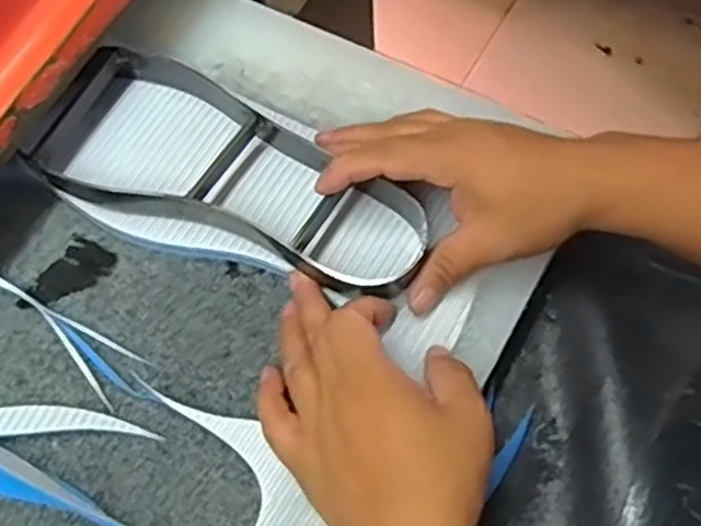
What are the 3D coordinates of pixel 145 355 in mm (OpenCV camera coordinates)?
(-117, 53, 422)

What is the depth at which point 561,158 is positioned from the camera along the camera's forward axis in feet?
1.263

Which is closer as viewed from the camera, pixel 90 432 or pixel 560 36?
pixel 90 432

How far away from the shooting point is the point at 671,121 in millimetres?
1658

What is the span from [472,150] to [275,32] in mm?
190

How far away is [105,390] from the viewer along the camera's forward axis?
0.413m

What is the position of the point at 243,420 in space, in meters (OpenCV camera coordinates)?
(-0.057, 0.083, 0.394)

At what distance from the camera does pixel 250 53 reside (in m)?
0.497

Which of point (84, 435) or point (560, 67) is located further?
point (560, 67)

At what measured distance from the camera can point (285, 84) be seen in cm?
48.5

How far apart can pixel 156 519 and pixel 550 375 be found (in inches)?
9.24

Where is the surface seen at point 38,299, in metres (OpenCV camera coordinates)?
(-0.183, 0.022, 0.433)

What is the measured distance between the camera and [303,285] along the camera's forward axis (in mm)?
411

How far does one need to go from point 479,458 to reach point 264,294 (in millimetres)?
159

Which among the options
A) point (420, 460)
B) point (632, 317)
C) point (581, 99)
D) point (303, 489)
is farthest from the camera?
point (581, 99)

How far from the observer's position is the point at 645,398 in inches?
16.64

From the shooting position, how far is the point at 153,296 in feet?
1.433

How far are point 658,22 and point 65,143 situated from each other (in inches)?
62.27

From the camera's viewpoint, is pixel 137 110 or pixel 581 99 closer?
pixel 137 110

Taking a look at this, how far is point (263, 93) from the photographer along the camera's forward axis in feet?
1.588

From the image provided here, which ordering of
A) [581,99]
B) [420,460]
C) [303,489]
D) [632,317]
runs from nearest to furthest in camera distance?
[420,460] → [303,489] → [632,317] → [581,99]

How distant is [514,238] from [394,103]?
0.135 meters

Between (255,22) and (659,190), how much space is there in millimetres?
280
